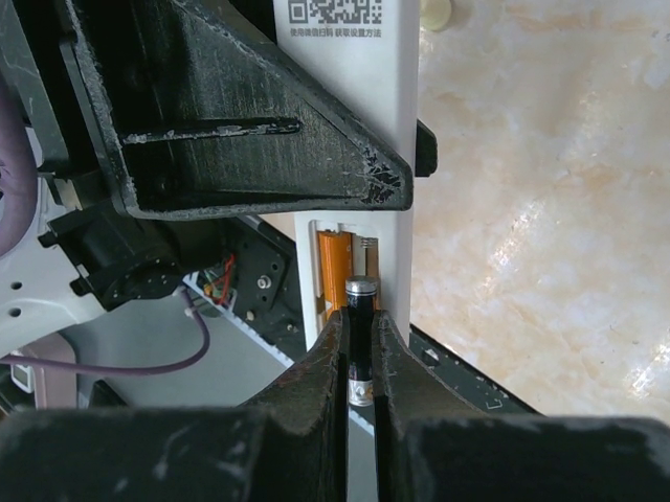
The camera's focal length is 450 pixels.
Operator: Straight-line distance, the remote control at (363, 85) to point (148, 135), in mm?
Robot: 59 mm
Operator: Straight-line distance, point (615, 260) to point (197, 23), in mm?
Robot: 288 mm
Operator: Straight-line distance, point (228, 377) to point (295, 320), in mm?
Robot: 144 mm
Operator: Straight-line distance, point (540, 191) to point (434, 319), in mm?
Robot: 136 mm
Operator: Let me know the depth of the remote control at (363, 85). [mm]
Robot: 117 mm
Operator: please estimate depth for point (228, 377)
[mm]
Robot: 542 mm
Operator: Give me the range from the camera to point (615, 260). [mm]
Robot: 288 mm
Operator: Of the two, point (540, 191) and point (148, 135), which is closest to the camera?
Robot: Point (148, 135)
